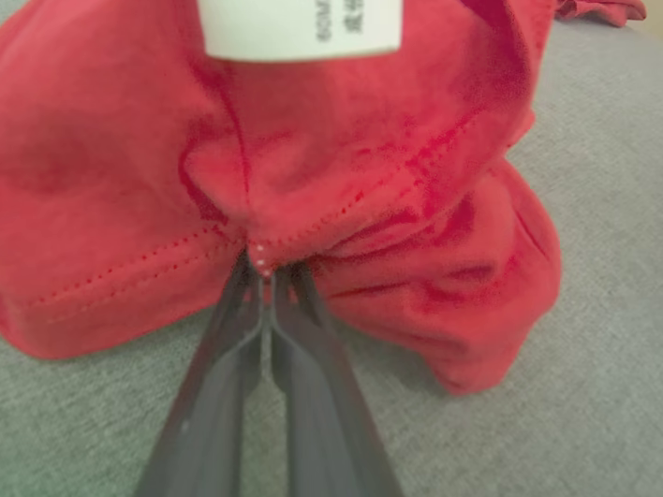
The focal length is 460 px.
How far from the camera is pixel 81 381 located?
9.4 cm

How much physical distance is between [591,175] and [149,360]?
0.23m

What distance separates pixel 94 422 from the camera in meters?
0.09

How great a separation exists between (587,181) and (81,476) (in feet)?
0.80

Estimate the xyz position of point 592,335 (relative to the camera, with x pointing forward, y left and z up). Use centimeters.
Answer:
(16.8, -8.9, -3.0)

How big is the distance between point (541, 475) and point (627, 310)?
0.09 m

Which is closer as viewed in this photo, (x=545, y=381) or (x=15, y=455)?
(x=15, y=455)

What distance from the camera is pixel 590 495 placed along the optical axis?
130 millimetres

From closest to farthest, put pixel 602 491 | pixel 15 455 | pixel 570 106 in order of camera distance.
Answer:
pixel 15 455 → pixel 602 491 → pixel 570 106

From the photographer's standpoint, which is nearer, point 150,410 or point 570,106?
point 150,410

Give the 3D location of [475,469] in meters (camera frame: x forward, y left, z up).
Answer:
(0.121, -0.036, -0.057)

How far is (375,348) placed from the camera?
13.0 cm

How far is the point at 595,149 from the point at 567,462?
0.19 m

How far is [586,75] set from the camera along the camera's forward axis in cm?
34.4

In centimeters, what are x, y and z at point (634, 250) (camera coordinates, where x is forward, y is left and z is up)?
(21.2, -13.0, -0.1)

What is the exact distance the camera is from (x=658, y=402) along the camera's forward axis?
0.16 metres

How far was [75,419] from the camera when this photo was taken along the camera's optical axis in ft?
0.29

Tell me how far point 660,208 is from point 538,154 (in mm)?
70

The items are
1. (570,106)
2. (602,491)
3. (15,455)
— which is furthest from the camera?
(570,106)

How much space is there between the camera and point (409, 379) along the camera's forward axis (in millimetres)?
129

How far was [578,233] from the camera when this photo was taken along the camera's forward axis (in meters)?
0.20

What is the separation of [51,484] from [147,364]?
0.102ft
